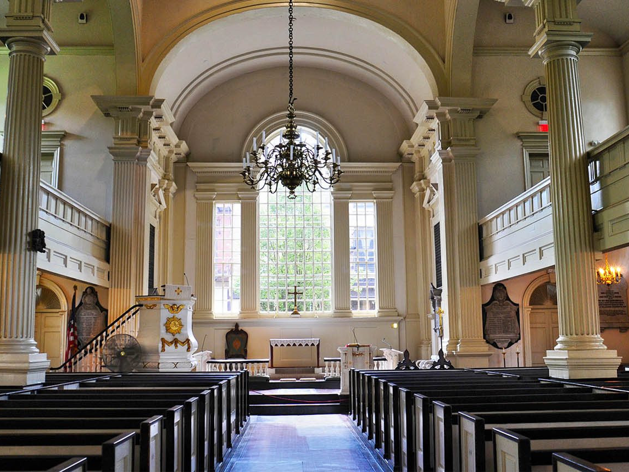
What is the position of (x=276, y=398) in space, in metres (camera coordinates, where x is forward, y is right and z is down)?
(11.06, -0.66, 2.79)

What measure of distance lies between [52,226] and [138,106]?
4.05 meters

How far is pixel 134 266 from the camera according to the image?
42.3ft

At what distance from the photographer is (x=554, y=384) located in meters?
6.51

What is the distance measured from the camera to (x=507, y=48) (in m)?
14.3

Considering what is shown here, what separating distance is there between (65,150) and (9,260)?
22.2 feet

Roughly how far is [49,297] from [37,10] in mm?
7361

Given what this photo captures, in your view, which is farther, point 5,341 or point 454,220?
point 454,220

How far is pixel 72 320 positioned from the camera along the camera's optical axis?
1202 cm

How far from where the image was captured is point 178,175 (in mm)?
17195

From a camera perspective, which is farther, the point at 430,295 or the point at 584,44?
the point at 430,295

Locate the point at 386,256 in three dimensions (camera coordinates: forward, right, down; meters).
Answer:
(17.36, 1.93, 0.55)

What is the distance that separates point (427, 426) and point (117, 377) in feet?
16.1

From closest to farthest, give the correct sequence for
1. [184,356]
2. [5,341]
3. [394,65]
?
1. [5,341]
2. [184,356]
3. [394,65]

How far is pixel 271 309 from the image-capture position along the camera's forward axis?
17.4 m

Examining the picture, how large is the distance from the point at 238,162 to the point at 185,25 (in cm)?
450

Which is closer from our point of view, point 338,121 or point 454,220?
point 454,220

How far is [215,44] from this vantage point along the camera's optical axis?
50.9ft

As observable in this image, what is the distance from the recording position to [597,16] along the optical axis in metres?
14.1

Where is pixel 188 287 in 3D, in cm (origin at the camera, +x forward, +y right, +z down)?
(1058, -208, 85)

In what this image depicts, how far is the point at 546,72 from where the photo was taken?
8.53m

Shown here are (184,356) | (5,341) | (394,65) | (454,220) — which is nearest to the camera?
(5,341)

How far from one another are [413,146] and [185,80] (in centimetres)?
602
